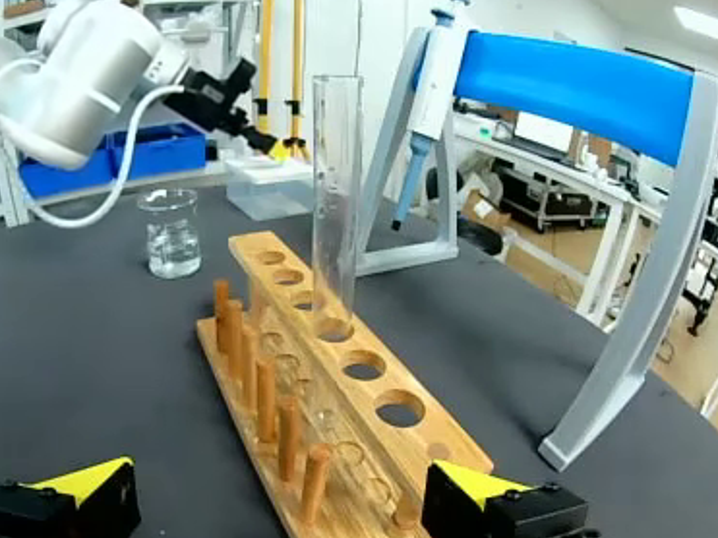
How much distance separates the camera from pixel <80, 240>, in centimeters?

47.4cm.

Which is the closer of the two, pixel <362, 264> or pixel <519, 49>?

Pixel <519, 49>.

In this image, which is closer: pixel <359, 14> or pixel <564, 113>?

Pixel <564, 113>.

Does the camera see pixel <333, 37> at a greater distance than pixel <275, 167>?

Yes.

Say how far pixel <359, 14> is from pixel <275, 167>. Answer in centimeters.

230.2cm.

Please estimate how far pixel <333, 37> lies from pixel <80, 240>. Answer in centimeters.

235.3cm.

